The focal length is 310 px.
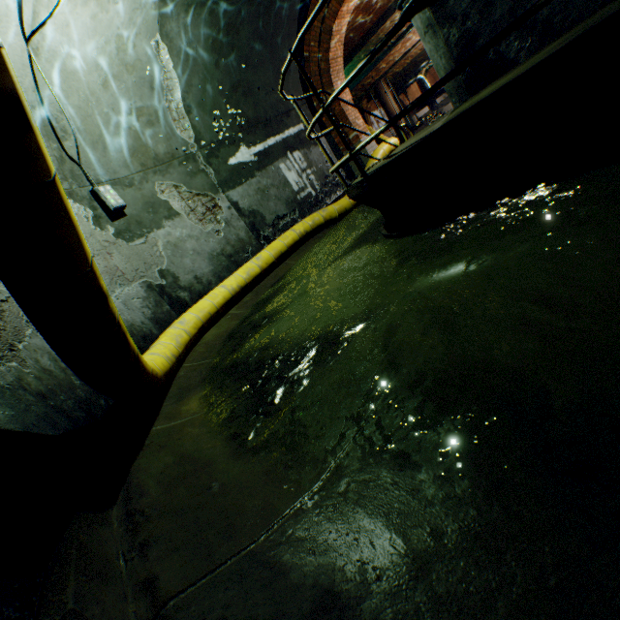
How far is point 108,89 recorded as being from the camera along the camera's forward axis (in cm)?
485

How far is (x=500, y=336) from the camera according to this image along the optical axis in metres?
1.66

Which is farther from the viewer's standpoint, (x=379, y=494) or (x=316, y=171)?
(x=316, y=171)

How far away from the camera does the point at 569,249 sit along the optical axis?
1.90m

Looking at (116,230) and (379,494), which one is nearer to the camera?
(379,494)

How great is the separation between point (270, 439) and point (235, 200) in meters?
6.12

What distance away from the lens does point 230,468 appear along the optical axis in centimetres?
172

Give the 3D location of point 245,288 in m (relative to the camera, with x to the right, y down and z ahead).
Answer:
(-1.26, -0.43, 6.06)

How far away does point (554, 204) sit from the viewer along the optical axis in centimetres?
220

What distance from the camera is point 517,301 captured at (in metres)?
1.80

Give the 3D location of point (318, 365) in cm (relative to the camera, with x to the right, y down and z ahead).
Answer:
(7, 48, 269)

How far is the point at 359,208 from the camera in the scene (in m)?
8.09

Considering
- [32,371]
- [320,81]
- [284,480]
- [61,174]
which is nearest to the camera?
[284,480]

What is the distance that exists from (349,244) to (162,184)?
3702 millimetres

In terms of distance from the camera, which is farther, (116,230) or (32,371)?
(116,230)

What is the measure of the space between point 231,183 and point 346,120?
4367 millimetres

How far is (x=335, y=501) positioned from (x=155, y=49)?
23.0 feet

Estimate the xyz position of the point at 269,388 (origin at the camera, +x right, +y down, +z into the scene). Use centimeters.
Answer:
(-33, 65, 255)

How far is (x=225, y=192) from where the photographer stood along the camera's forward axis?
6.74 meters

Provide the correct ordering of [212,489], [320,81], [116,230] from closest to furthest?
[212,489], [116,230], [320,81]

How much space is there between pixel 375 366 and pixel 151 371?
2094 millimetres

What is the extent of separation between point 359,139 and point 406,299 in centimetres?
804

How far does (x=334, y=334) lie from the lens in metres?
3.01
